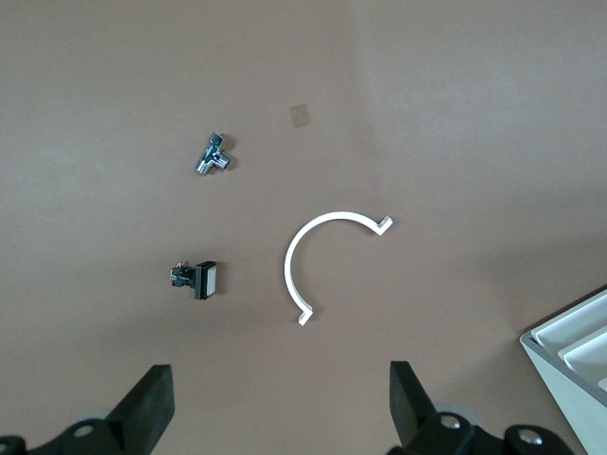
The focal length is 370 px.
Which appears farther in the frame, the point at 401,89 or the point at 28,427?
the point at 28,427

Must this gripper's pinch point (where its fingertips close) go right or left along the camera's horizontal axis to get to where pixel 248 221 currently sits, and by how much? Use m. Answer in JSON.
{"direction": "left", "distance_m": 0.074}

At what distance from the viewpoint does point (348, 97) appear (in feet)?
1.665

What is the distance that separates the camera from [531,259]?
0.534 metres

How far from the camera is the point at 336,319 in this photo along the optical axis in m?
0.552

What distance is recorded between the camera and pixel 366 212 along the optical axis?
1.734 ft

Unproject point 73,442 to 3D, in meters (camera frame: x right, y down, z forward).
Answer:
(-0.063, 0.057, 0.099)

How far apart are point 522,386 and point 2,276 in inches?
31.89

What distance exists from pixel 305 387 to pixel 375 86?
1.494 ft

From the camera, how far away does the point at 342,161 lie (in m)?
0.519

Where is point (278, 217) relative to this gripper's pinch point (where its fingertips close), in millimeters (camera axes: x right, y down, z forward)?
(-30, -83, 368)

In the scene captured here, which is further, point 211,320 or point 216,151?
point 211,320

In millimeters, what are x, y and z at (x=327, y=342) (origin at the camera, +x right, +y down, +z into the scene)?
(32, 168, 557)

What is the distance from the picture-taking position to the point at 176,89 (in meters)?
0.510

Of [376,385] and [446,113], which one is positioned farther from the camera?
[376,385]

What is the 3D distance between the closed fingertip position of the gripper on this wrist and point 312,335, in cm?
40.3

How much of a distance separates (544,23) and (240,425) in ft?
2.395

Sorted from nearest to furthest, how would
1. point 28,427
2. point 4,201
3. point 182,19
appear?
point 182,19, point 4,201, point 28,427

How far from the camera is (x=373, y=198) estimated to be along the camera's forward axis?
526mm

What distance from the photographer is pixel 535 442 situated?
92 millimetres

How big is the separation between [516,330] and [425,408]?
1.720ft

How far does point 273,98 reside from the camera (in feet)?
1.671

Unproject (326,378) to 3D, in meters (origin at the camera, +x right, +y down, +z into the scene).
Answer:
(0.031, 0.227, 0.565)

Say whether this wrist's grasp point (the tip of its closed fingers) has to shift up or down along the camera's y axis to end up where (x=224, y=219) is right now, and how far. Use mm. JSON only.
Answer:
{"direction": "up", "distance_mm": 80}

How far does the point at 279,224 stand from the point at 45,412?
0.482m

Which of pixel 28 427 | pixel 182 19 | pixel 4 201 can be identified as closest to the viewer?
pixel 182 19

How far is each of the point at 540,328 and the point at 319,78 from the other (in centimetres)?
48.2
